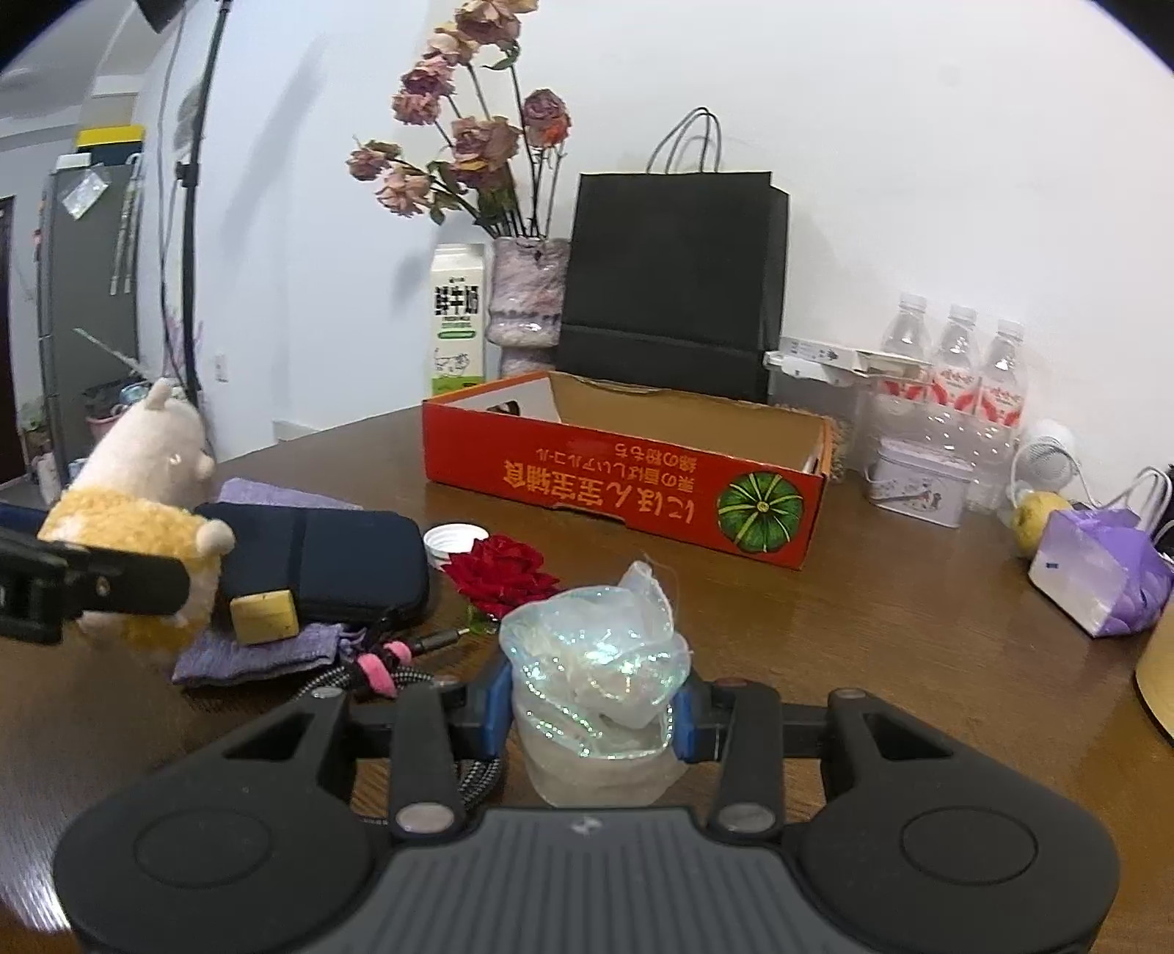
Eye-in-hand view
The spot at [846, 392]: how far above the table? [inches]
4.0 inches

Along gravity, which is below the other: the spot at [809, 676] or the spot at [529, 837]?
the spot at [809, 676]

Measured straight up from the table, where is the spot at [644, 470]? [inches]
1.9 inches

